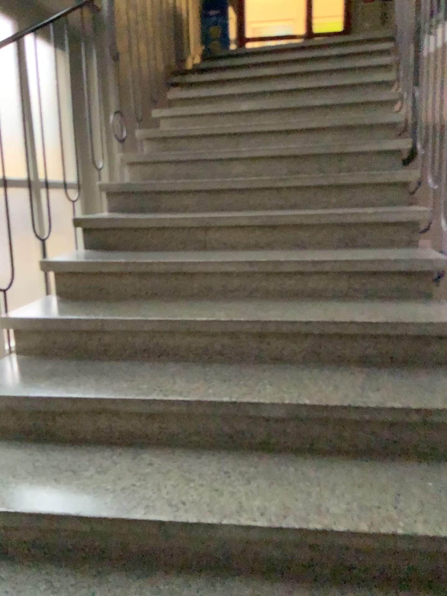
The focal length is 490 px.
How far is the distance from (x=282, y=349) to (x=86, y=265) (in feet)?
3.02

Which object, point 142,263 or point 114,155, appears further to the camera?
point 114,155

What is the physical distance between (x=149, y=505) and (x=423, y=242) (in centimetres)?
157

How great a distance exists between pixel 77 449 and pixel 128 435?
154mm

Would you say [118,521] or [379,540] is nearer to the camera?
[379,540]

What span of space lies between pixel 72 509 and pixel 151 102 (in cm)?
310

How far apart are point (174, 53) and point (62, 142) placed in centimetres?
135

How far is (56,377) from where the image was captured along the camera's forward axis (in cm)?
159

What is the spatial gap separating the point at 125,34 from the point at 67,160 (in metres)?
1.01

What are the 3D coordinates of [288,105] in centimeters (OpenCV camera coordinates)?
(46, -129, 336)

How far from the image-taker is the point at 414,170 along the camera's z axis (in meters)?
2.31

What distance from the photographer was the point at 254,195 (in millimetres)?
2463

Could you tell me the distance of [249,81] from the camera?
12.5 feet

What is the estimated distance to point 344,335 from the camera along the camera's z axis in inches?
63.7

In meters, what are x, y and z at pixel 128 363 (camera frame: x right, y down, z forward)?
(-0.33, 0.25, 1.70)

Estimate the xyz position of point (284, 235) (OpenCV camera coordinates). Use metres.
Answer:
(0.28, -0.26, 2.21)

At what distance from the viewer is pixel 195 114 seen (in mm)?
3404

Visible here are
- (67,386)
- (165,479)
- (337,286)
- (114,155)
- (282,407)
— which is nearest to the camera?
(165,479)

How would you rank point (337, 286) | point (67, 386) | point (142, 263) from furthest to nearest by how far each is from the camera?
point (142, 263)
point (337, 286)
point (67, 386)

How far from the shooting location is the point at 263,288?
193 cm

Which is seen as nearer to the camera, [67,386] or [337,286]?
[67,386]

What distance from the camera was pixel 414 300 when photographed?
1.75m

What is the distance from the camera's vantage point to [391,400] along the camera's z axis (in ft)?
4.46
